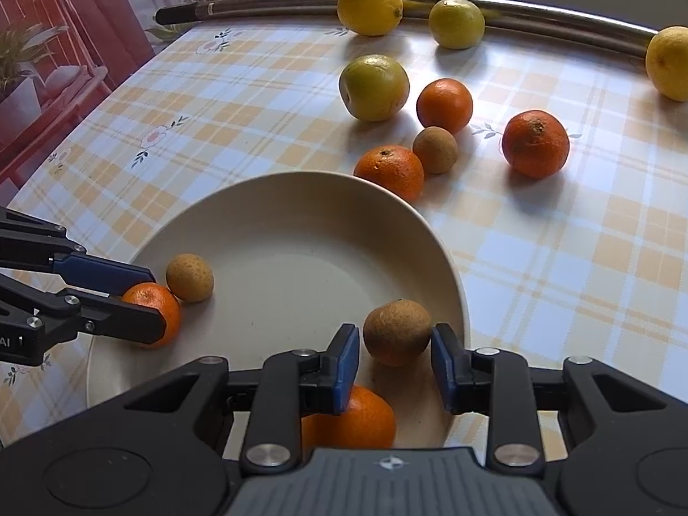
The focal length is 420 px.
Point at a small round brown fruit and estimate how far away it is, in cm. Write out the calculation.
Pixel: (395, 329)
Opposite edges: (397, 300), (397, 366)
Size in pixels = 366 - 300 = 66 px
Actual size ~ 2.3 cm
Distance from the camera = focal length * actual size / size in pixels = 420 * 2.3 / 66 = 14.6 cm
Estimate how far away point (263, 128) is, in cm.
31.2
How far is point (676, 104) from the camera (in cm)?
25.0
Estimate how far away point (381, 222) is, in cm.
21.0
